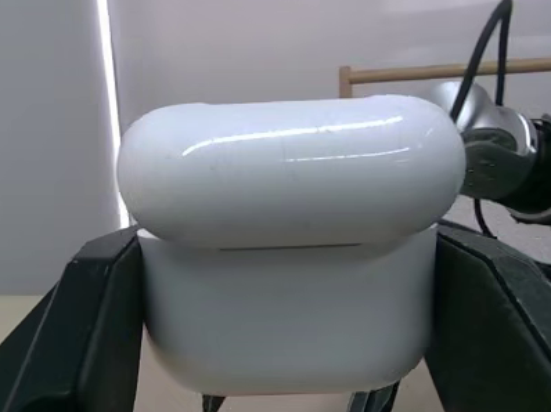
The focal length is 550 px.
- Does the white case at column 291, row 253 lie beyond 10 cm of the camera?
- no
